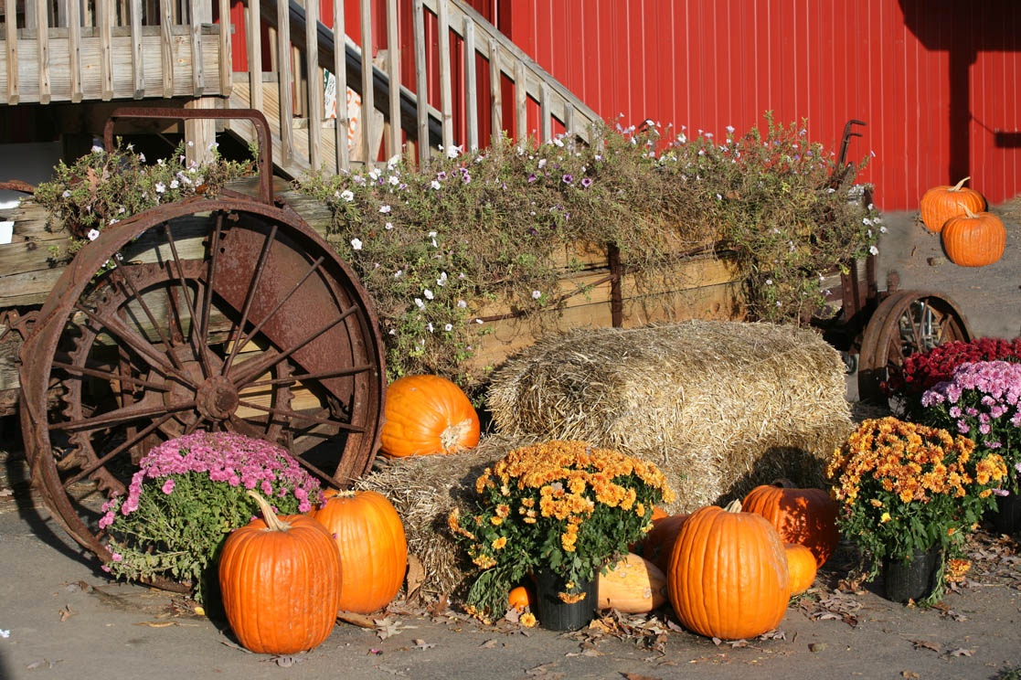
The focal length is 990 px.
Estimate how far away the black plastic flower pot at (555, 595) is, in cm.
411.3
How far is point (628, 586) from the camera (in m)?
4.277
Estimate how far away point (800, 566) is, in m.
4.422
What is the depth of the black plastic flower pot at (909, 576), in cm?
439.5
